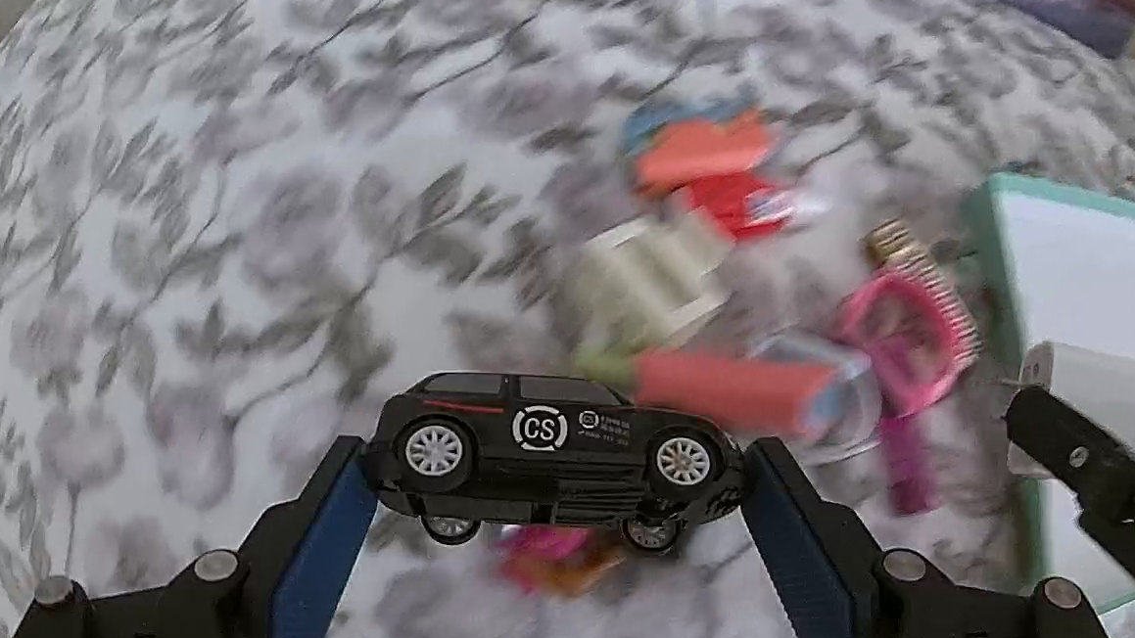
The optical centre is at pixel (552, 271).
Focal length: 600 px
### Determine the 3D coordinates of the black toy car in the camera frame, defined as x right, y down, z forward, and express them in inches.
(-0.6, 1.1, 3.9)

